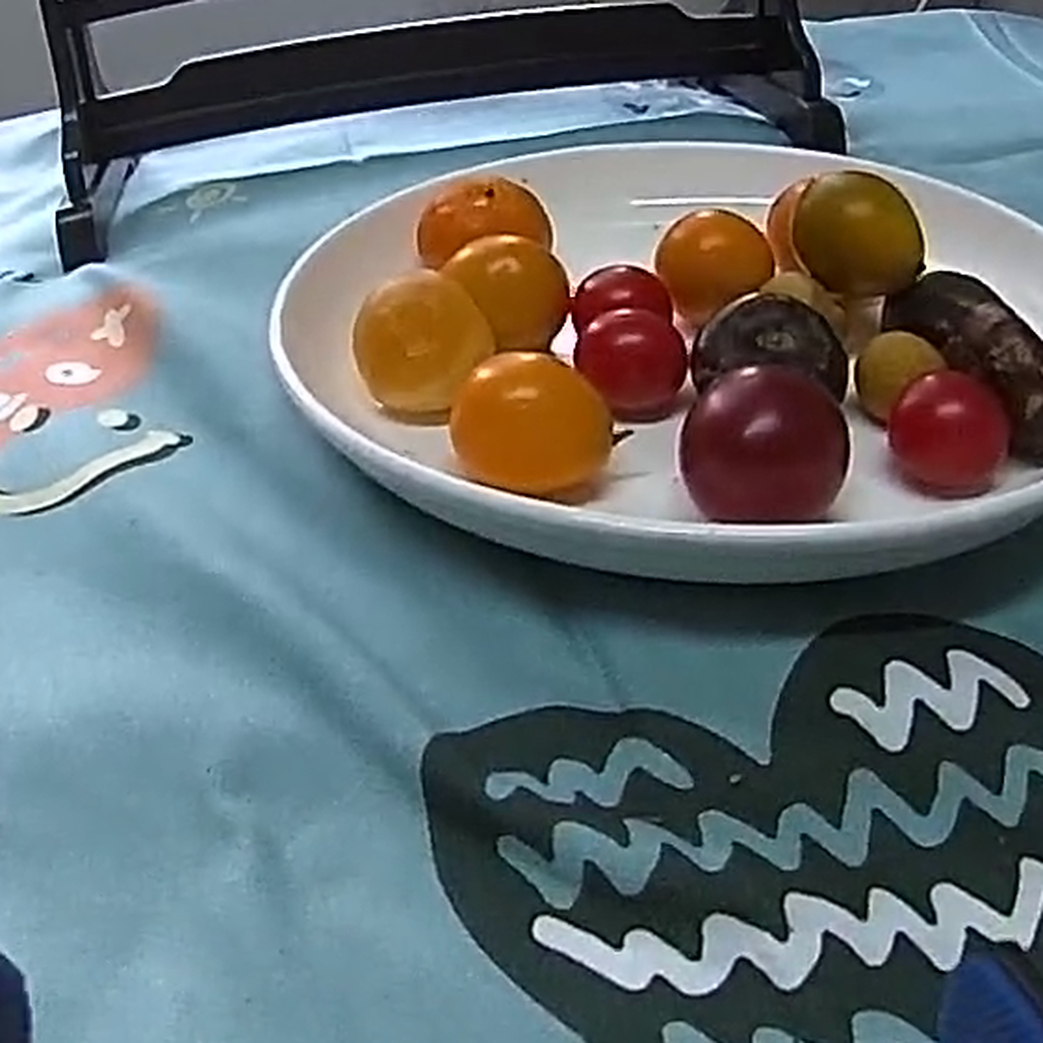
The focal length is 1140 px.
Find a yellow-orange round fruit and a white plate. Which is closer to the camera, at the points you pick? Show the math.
Yellow-orange round fruit: pixel (464, 214), depth ~ 35.6 cm
White plate: pixel (620, 195), depth ~ 40.6 cm
Comparison: 35.6 < 40.6
Answer: yellow-orange round fruit
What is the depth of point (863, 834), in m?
0.21
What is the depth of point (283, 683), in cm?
24.6
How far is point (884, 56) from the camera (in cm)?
59.8
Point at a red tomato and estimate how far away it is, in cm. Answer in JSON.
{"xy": [949, 422], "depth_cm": 25.9}
